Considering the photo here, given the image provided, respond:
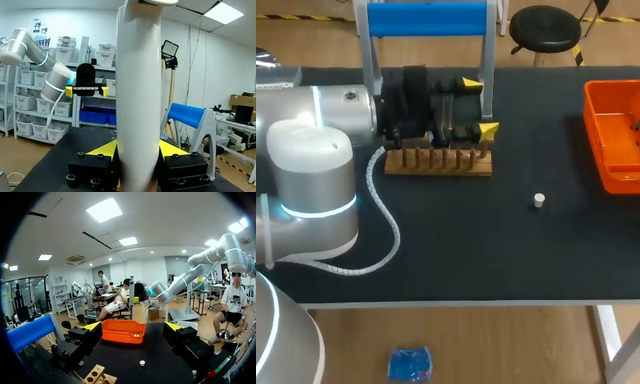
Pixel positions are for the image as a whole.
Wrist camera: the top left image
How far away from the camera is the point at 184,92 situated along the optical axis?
284.2 centimetres

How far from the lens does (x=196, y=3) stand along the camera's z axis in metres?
1.97

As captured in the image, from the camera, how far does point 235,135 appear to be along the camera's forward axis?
252.1 cm

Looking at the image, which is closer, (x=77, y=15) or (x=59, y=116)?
(x=59, y=116)

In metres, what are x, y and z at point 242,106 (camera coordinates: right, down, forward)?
(1.772, 0.200, 1.819)

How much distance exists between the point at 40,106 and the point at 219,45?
3967 millimetres

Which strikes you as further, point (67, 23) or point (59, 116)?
point (67, 23)

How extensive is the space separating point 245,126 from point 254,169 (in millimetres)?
628

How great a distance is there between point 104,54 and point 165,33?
1405 millimetres

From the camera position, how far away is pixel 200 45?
9.468ft

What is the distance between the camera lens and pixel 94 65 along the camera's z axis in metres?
2.12

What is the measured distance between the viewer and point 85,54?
212.8 cm

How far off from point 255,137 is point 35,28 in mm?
5481

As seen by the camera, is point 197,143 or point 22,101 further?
point 22,101

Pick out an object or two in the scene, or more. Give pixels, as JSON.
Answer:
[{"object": "pipette", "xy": [140, 99]}]

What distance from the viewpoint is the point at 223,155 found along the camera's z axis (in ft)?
7.32

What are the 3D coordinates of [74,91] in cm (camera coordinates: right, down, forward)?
(-17.8, -1.4, 47.2)

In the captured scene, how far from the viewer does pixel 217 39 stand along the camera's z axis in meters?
2.94
